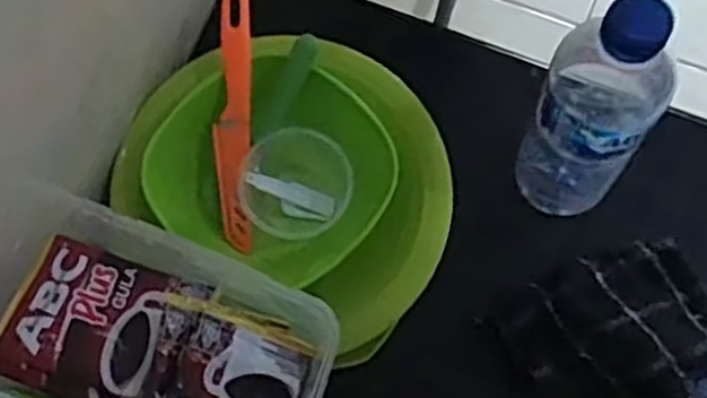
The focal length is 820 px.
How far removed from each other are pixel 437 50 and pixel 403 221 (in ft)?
0.502

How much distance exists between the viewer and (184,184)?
0.555 meters

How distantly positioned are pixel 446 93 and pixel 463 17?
0.565 m

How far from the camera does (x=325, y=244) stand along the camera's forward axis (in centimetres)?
57.6

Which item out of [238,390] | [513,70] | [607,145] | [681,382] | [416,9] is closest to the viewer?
[238,390]

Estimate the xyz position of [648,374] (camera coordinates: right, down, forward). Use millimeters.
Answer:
(187, 112, 540)

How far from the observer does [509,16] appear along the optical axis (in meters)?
1.189

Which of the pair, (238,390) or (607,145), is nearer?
(238,390)

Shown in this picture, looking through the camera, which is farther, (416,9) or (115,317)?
(416,9)

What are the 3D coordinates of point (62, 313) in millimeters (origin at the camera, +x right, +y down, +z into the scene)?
(-154, 60, 424)

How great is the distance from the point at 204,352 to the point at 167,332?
0.075 ft

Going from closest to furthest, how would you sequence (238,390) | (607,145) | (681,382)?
(238,390), (607,145), (681,382)

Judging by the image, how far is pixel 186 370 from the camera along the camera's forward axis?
39.6 cm

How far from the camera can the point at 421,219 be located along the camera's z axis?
1.897 ft

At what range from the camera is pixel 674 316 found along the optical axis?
0.553m

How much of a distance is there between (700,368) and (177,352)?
340mm

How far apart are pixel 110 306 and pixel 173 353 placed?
5.3cm

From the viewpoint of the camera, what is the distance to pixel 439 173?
582 mm

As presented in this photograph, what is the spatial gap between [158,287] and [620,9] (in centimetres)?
27.5

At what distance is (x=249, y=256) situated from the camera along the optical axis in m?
0.573

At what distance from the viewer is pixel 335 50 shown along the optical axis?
1.934ft

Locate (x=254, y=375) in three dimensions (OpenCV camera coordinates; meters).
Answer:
(-0.051, 0.089, 0.415)

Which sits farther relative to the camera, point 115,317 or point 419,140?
point 419,140
